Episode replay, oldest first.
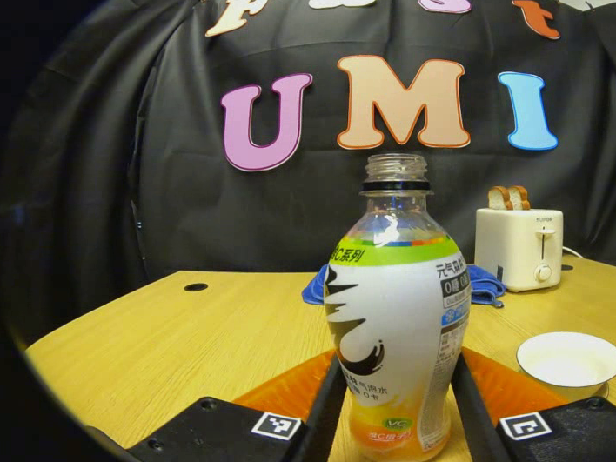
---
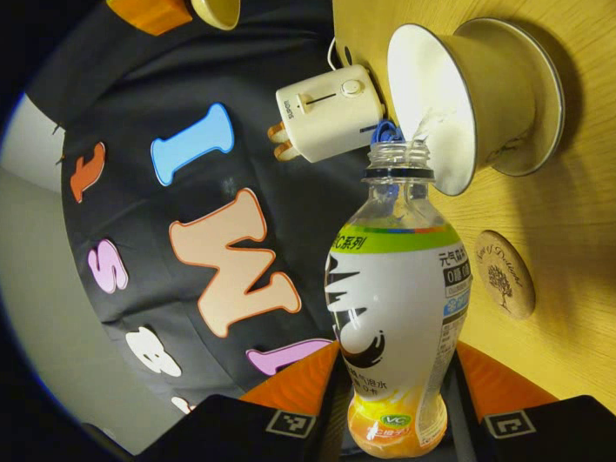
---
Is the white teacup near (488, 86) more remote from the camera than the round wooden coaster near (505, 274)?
no
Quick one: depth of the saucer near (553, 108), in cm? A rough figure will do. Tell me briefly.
That's 5 centimetres.
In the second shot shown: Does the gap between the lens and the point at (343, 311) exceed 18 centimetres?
no
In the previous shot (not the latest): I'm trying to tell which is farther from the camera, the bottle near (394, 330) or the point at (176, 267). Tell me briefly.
The point at (176, 267), by depth.
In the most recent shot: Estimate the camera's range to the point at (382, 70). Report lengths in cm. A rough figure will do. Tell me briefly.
Around 32 centimetres.
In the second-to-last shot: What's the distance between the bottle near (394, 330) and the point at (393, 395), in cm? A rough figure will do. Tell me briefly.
4 centimetres
